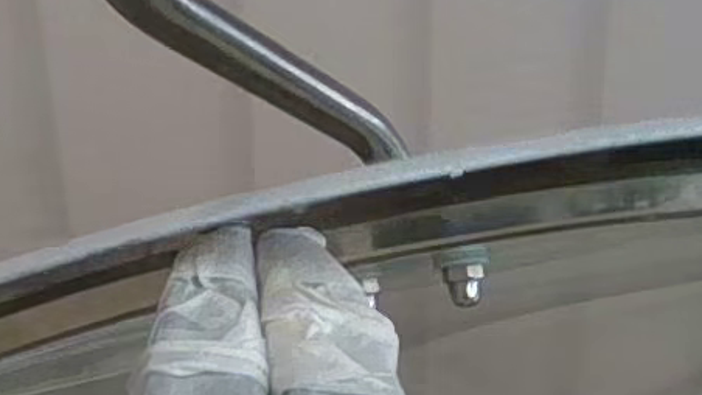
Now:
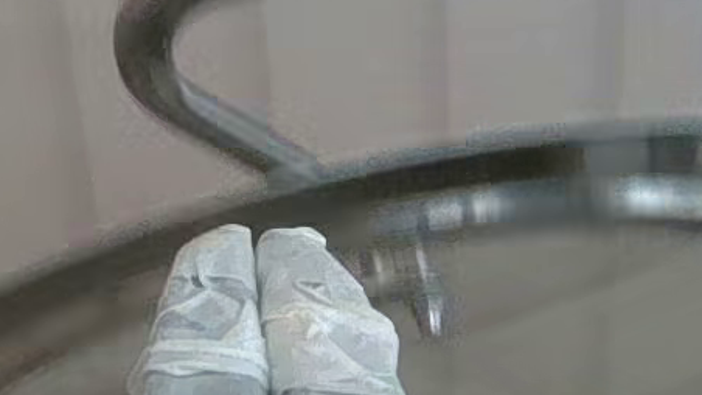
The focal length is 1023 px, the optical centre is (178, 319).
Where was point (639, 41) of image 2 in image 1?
out of view
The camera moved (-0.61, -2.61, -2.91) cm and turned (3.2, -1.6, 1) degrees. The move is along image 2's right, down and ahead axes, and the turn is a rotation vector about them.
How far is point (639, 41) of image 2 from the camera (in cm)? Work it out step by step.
Match in image 1: out of view, so can't triangulate
Depth ≈ 39.8 cm
